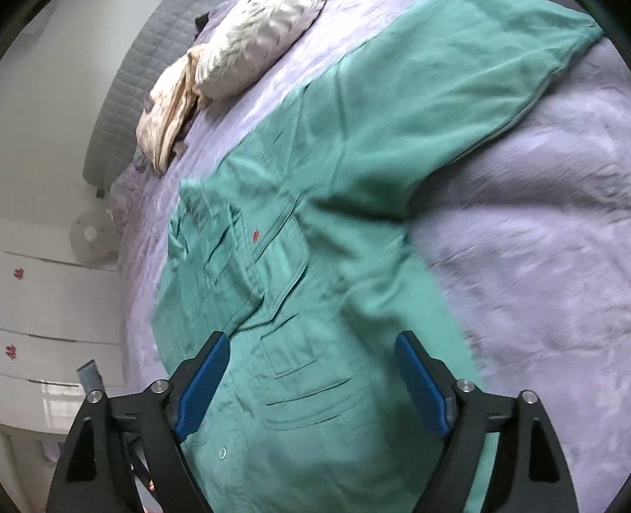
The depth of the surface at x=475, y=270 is 12.3 cm.
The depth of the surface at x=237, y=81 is 37.0 cm.
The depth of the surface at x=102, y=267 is 168.9 cm.
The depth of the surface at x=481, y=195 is 12.5 cm.
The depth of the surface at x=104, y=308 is 155.6 cm.
